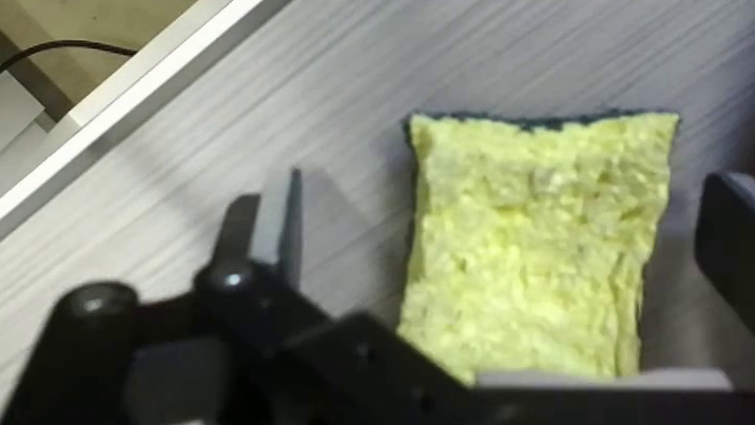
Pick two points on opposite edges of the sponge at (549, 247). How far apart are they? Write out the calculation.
Physical span ~ 4.7 cm
Edges: (413, 241), (650, 252)
Span in the image = sqrt((650 - 413)**2 + (252 - 241)**2) = 237 px
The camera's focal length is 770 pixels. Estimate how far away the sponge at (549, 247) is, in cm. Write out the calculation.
Distance = focal length * physical span / span in the image = 770 * 4.7 / 237 = 15.3 cm
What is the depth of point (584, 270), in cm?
15.1
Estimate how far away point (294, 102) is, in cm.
16.1
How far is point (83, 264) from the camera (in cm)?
17.5
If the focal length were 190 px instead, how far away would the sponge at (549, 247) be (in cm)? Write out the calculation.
Distance = focal length * physical span / span in the image = 190 * 4.7 / 237 = 3.8 cm
